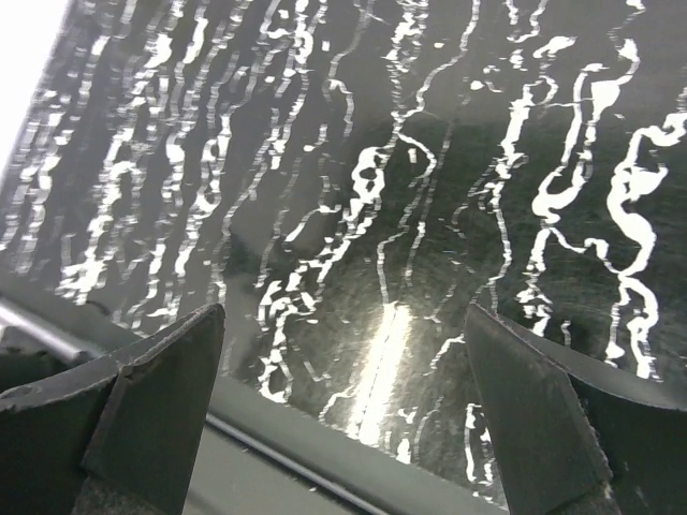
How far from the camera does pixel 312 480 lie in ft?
0.931

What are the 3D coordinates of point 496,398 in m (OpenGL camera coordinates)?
(0.043, -0.039, -0.121)

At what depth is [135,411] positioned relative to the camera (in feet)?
0.291

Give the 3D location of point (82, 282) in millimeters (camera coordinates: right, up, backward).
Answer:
(-280, -22, -439)

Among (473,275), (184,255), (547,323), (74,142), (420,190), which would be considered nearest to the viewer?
(547,323)

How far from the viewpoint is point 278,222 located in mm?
343

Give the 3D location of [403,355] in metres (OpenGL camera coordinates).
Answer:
(0.036, -0.061, -0.276)

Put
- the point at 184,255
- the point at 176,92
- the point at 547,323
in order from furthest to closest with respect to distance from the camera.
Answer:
the point at 176,92 → the point at 184,255 → the point at 547,323

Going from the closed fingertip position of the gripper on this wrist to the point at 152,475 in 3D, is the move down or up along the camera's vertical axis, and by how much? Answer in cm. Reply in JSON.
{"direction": "down", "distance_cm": 3.0}

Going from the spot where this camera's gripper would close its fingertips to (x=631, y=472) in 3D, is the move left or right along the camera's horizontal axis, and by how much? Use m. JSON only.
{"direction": "right", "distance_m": 0.045}

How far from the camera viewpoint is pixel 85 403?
0.236 ft

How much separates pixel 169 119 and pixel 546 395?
44.9cm

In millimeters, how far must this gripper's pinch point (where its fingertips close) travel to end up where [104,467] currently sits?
86

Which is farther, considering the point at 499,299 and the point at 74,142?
the point at 74,142

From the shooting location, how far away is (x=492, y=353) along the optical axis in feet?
0.405

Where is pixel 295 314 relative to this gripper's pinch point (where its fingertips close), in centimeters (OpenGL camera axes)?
(-3.8, -2.0, -16.9)

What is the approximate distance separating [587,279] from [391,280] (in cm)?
11.9

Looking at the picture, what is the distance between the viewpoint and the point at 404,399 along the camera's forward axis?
10.61 inches

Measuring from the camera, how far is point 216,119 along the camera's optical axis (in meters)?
0.403

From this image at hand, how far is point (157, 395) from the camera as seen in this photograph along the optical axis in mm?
99

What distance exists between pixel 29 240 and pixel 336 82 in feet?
1.386

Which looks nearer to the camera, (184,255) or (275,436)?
(275,436)

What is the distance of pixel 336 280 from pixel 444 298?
0.081 meters

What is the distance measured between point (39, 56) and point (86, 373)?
70.5 cm

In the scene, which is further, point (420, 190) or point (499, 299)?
point (420, 190)

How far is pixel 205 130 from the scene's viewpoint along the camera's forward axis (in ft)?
1.329
